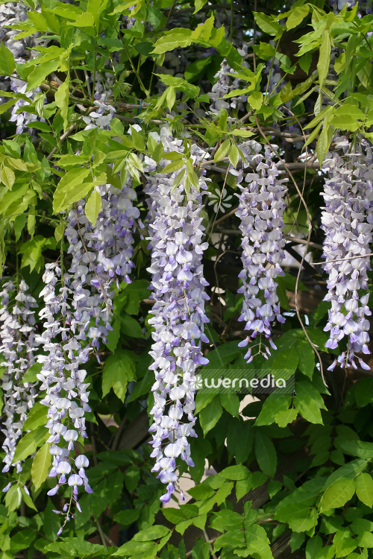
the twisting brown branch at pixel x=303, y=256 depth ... 106.0 centimeters
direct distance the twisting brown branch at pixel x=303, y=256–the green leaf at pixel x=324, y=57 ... 27.3 centimeters
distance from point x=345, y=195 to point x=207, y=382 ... 31.3 centimeters
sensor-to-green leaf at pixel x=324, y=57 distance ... 88.9 centimeters
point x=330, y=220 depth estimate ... 103.1 centimeters
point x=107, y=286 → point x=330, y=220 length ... 30.9 centimeters
